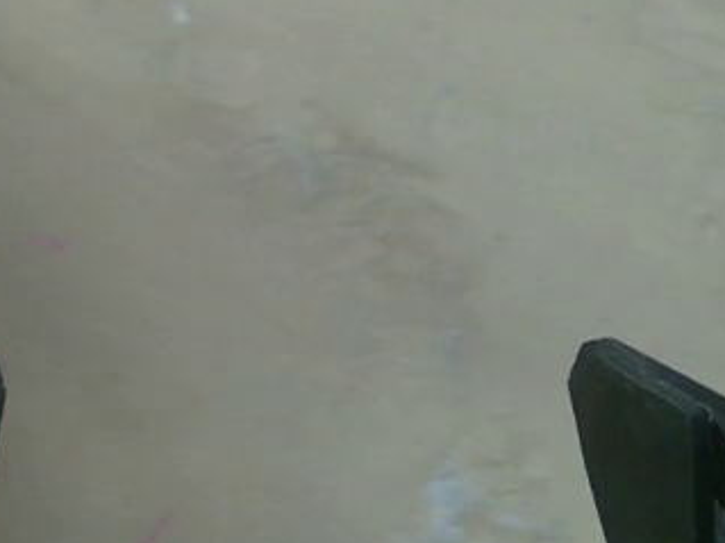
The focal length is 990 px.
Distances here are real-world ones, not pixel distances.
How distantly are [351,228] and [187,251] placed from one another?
0.05 m

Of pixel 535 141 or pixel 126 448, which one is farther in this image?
pixel 535 141

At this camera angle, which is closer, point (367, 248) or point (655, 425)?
point (655, 425)

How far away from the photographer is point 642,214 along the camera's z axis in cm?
33.7

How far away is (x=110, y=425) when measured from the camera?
278 millimetres

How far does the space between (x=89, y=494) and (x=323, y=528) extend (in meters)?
0.07

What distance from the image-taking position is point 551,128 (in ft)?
1.11

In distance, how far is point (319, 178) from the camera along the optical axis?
1.023ft

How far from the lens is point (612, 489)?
13.8cm

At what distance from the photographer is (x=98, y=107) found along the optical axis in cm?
29.9

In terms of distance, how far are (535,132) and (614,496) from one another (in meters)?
0.21

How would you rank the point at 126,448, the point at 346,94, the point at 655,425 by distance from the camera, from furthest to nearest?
the point at 346,94 > the point at 126,448 > the point at 655,425

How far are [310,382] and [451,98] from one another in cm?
10.6

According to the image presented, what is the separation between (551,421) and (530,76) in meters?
0.12

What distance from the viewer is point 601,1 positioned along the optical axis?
35.6cm

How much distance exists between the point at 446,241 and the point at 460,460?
67 mm

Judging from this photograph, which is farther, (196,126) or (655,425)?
(196,126)

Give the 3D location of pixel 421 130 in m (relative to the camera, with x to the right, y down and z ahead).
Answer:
(0.019, -0.049, 0.325)

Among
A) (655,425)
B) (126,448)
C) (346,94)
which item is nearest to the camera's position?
(655,425)

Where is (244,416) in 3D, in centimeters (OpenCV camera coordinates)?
(-3.4, 3.9, 28.8)

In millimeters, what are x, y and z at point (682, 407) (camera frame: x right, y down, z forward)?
(35, 14, 115)

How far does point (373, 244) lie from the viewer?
12.25 inches

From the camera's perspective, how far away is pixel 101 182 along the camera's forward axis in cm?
29.4
